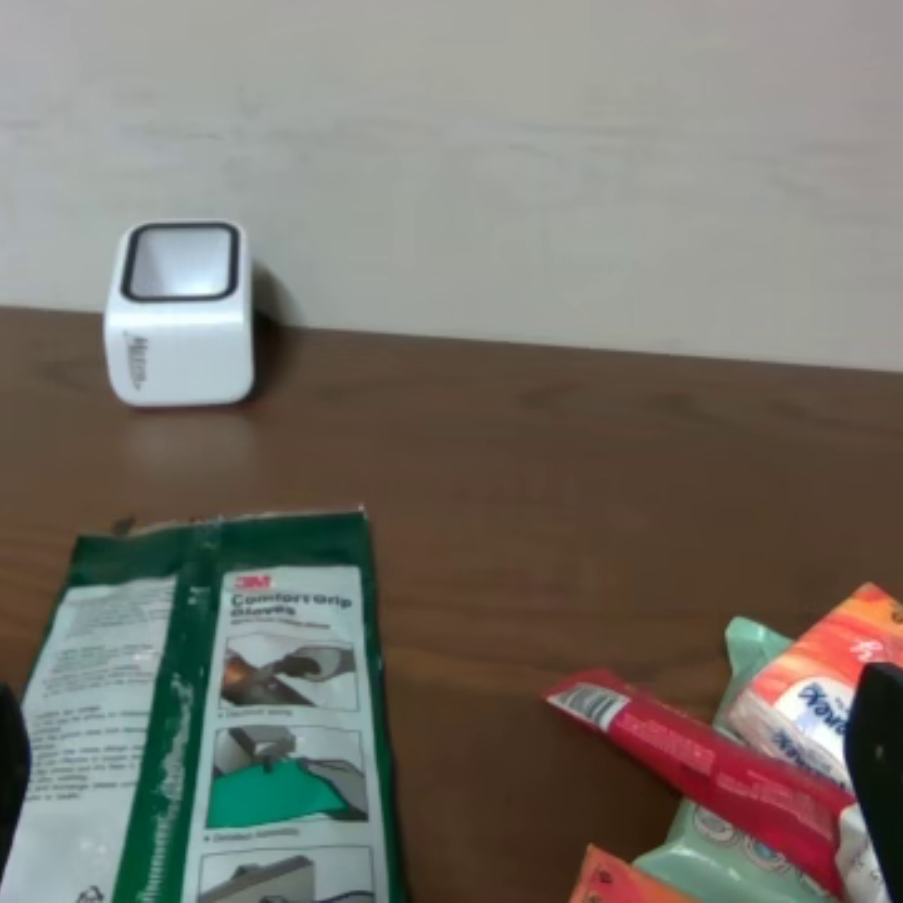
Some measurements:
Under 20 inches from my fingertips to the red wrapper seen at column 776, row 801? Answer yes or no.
yes
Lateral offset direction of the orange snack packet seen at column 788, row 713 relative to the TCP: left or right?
The answer is right.
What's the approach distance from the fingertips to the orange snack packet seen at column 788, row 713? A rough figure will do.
0.13 meters in the pointing direction.
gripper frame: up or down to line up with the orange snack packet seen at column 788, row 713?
Shift down.
